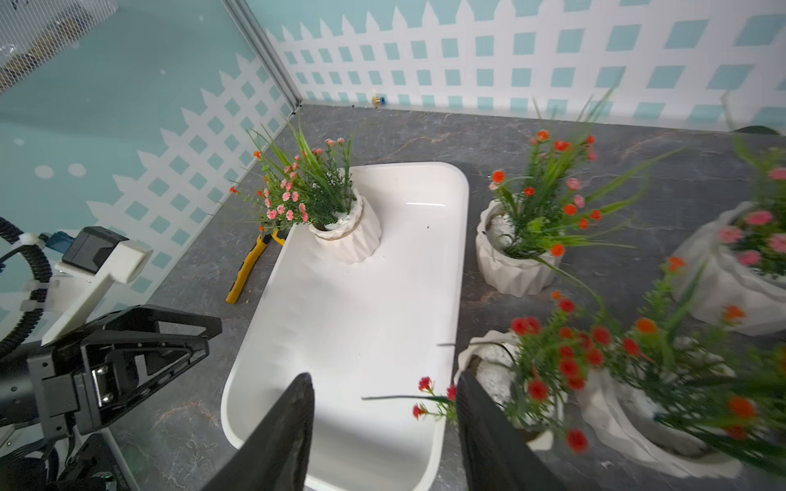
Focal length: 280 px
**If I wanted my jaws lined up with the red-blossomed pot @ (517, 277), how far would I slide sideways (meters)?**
right 0.13 metres

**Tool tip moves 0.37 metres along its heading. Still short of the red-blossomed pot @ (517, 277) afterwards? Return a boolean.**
false

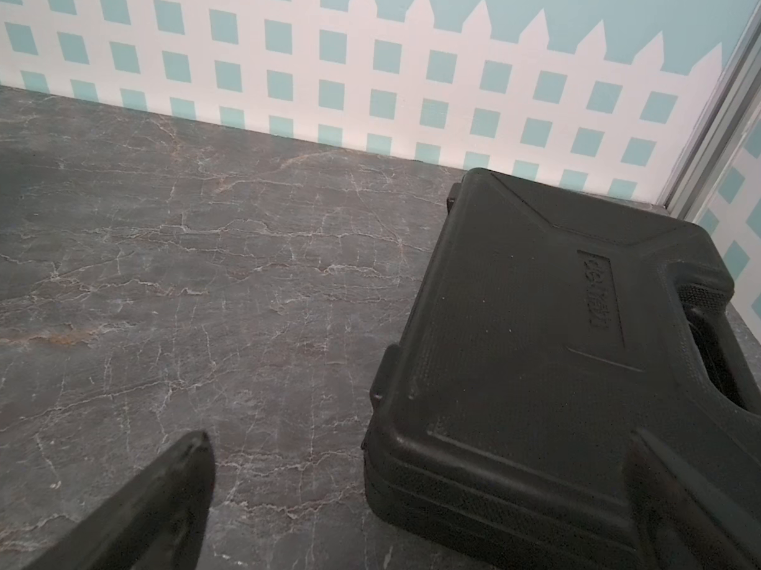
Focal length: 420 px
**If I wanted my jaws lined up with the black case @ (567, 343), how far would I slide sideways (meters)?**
right 0.07 metres

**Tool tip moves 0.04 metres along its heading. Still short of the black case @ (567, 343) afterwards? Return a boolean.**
true

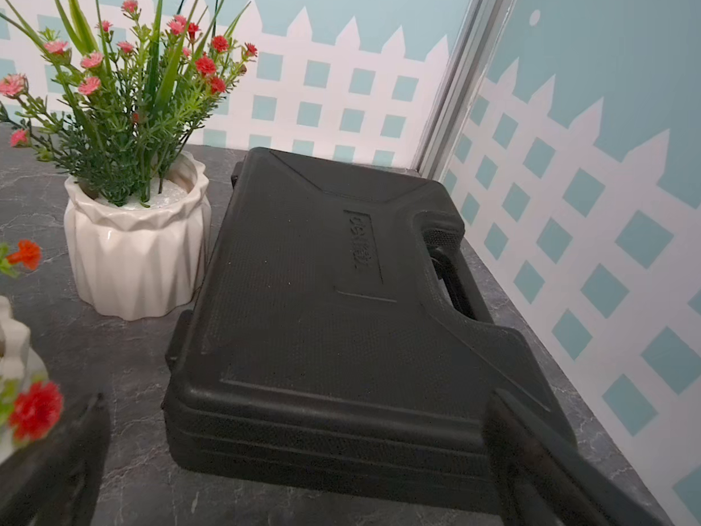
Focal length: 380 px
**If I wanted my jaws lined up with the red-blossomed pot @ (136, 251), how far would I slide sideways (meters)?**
left 0.10 metres

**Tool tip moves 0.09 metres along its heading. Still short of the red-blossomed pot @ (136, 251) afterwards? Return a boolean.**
true

